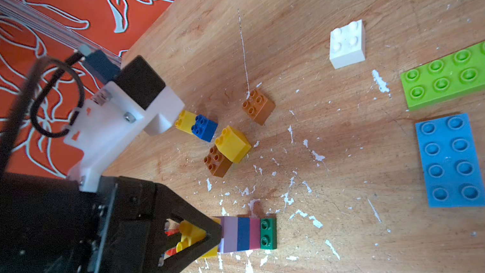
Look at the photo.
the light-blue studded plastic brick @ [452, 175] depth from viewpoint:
15.8 centimetres
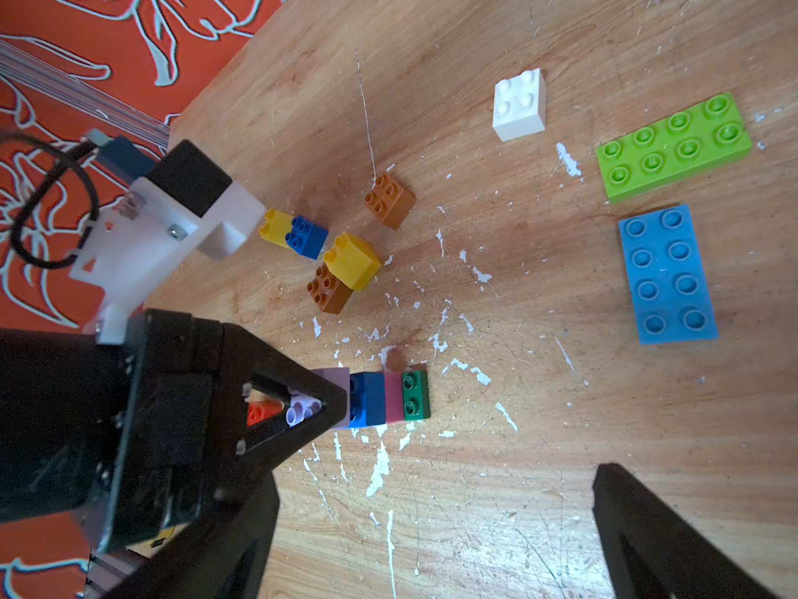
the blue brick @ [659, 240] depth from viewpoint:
17.6 centimetres
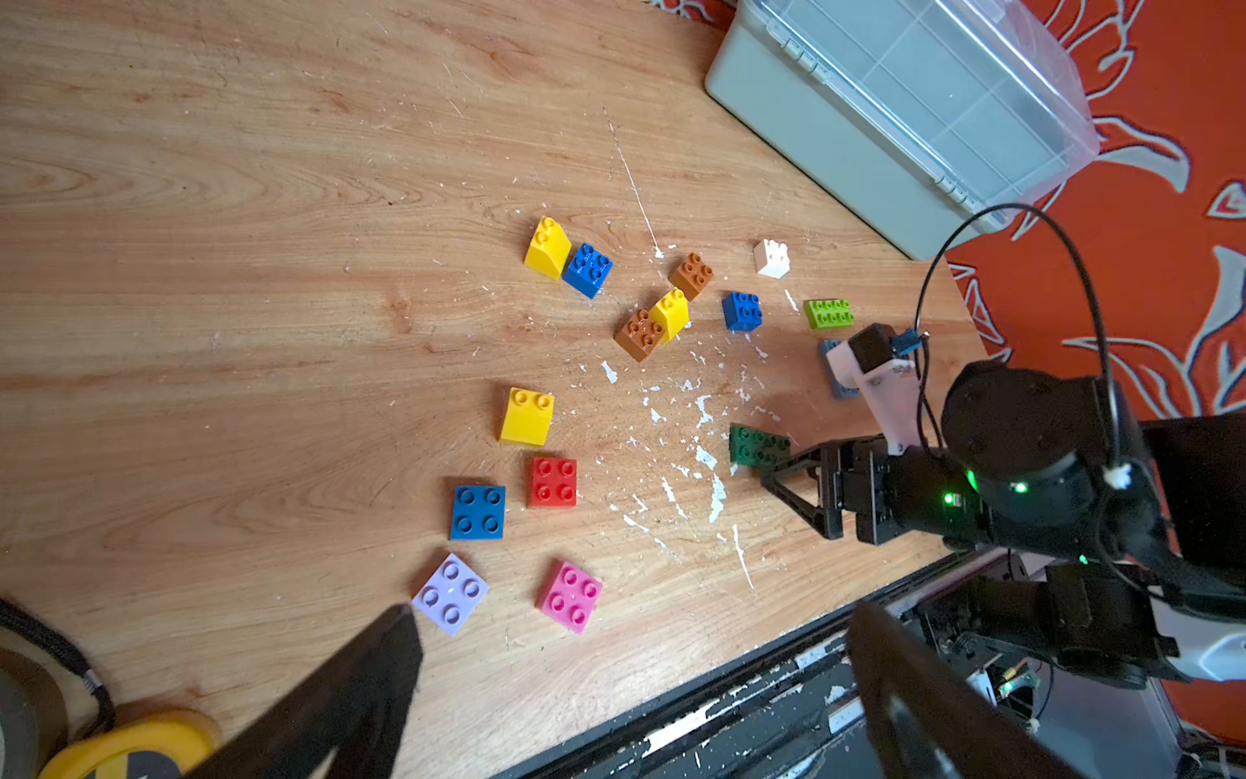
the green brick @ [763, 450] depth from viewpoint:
40.9 centimetres
